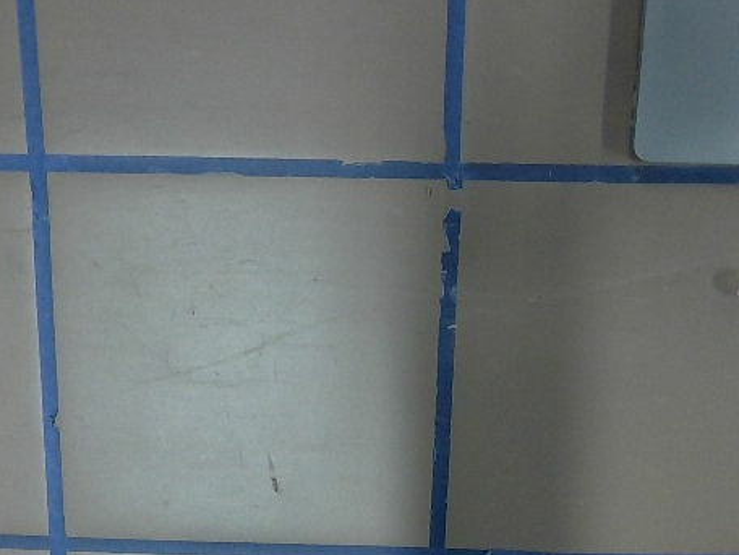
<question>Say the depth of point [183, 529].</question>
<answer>18.8 in.</answer>
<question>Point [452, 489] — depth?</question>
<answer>18.5 in.</answer>
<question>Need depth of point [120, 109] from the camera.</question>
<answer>16.8 in.</answer>
